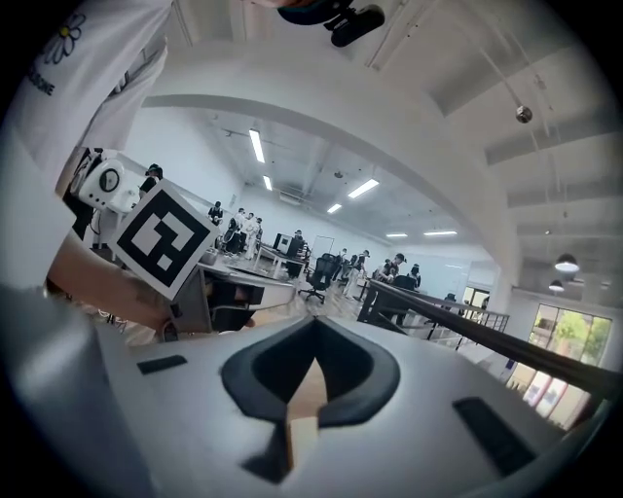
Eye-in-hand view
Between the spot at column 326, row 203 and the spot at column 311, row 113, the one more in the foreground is the spot at column 311, row 113.
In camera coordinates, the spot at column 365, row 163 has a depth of 3.24 m.
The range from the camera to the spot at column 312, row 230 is 5.46 m.
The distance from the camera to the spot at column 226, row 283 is 0.12 m.
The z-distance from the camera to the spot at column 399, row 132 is 1.16 m.
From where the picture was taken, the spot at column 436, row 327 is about 1.48 m away.
